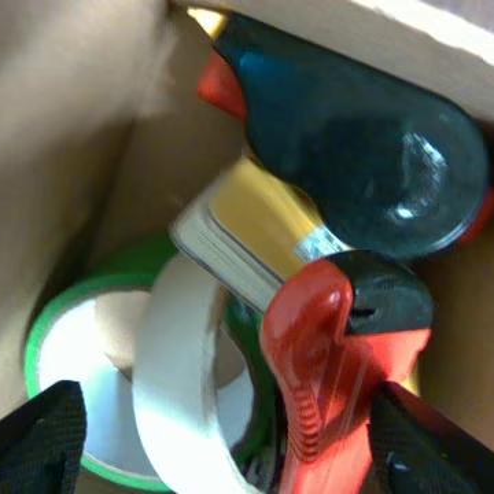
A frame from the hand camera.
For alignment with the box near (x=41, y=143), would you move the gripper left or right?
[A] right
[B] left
[B]
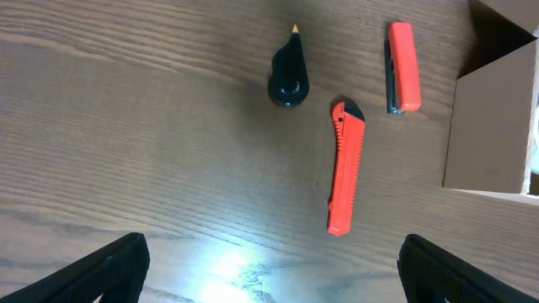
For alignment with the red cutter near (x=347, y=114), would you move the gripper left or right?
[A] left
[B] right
[B]
